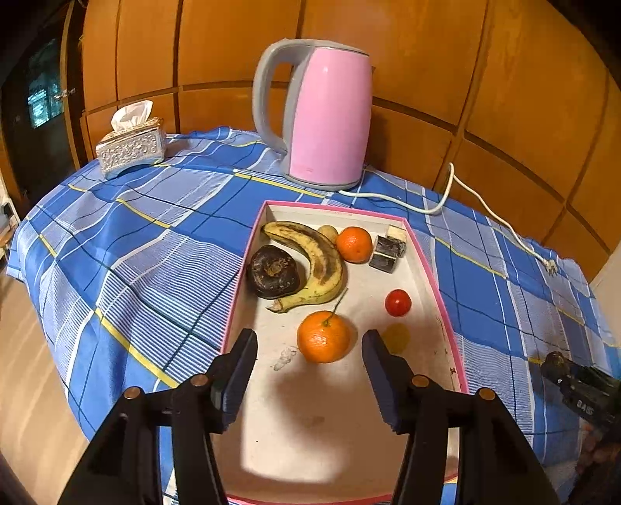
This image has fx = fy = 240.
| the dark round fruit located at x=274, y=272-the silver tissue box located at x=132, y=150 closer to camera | the dark round fruit |
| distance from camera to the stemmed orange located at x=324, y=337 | 6.4 in |
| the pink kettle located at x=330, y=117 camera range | 11.2 in |
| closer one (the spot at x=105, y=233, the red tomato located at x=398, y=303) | the red tomato located at x=398, y=303 |
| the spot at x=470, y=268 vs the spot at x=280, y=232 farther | the spot at x=470, y=268 |
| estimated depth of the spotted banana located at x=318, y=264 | 8.9 in |
